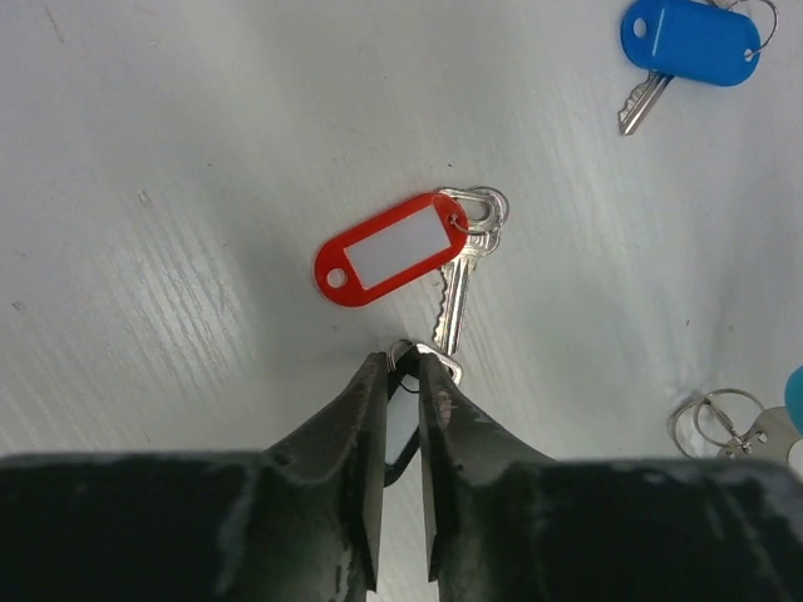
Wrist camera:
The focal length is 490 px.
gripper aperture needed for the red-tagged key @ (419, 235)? It's about 2.2 cm across.
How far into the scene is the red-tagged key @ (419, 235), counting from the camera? That's 14.6 cm.
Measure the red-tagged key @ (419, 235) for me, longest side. around 4.8 cm
